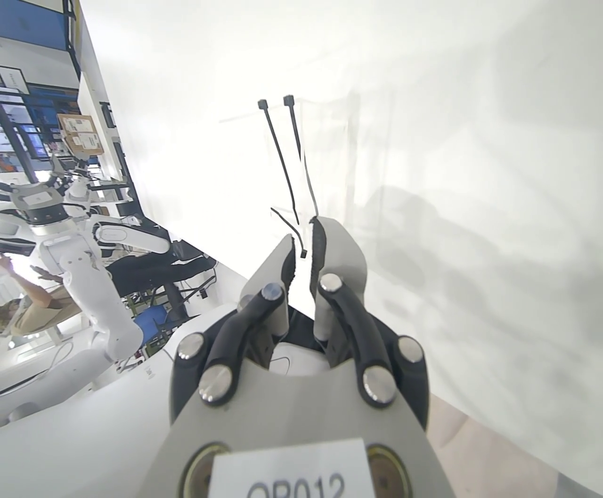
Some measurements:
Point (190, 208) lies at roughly 393 mm from the camera.
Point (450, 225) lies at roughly 114 mm from the camera.
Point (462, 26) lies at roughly 90 mm from the camera.
